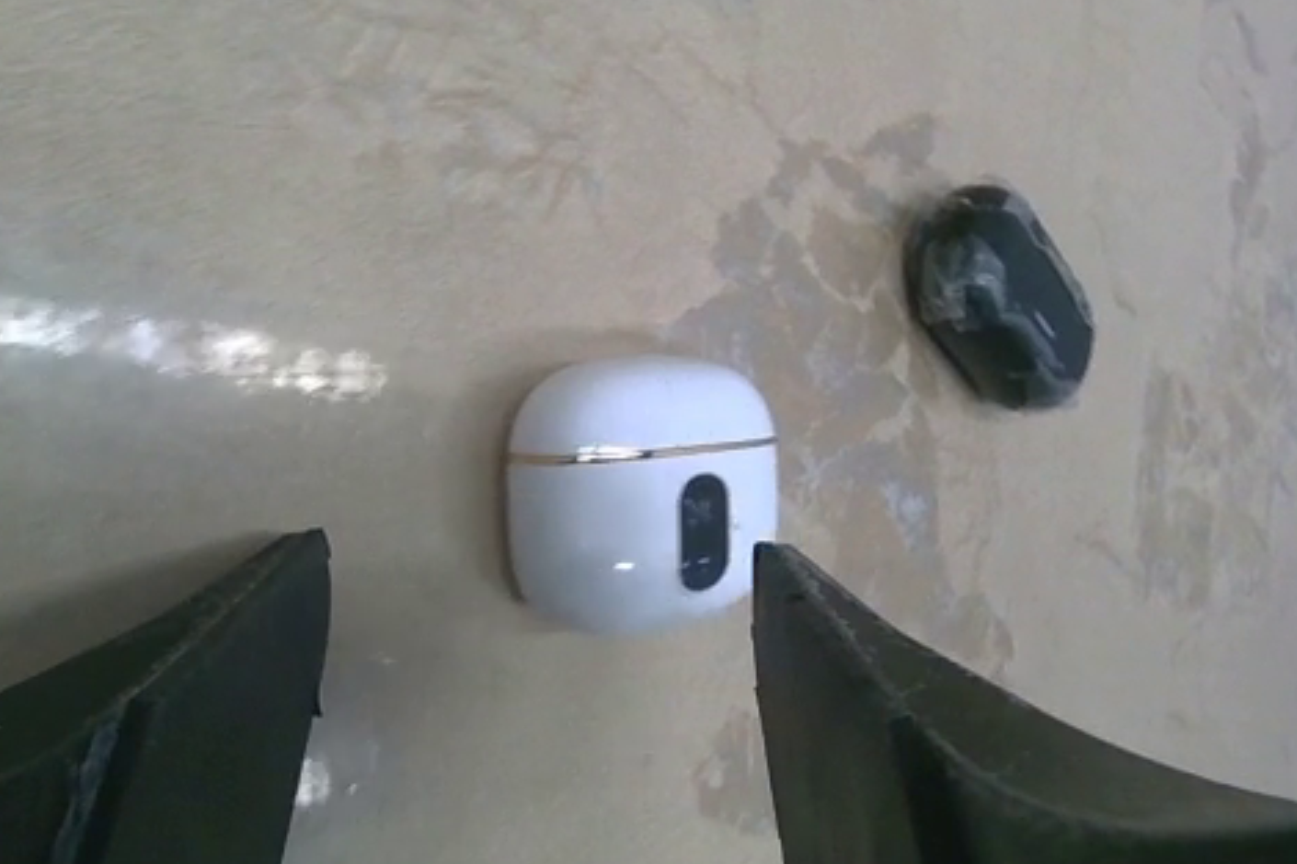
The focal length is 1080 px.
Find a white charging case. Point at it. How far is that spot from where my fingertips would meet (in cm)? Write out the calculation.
Where the fingertips would meet: pixel (534, 562), depth ~ 14.8 cm
White charging case: pixel (641, 456), depth ~ 16.3 cm
Forward = object depth - fingertip depth = 16.3 - 14.8 = 1.5 cm
Right of the fingertips ~ 1.5 cm
Down from the fingertips ~ -1.3 cm
Total distance = sqrt(forward**2 + right**2 + down**2) = sqrt(1.5**2 + 1.5**2 + (-1.3)**2) = 2.5 cm
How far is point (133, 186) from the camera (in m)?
0.136
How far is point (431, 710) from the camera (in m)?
0.164
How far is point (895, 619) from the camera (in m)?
0.251
